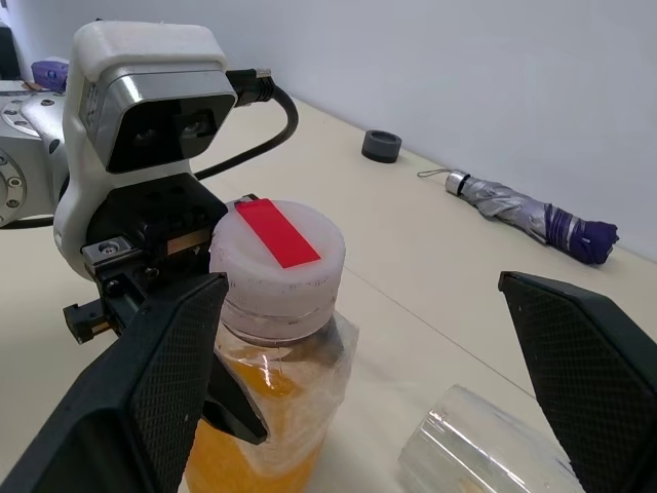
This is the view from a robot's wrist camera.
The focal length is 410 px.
The camera's distance to the point at (411, 351) is greater than its distance to the point at (203, 330) by 25 cm.
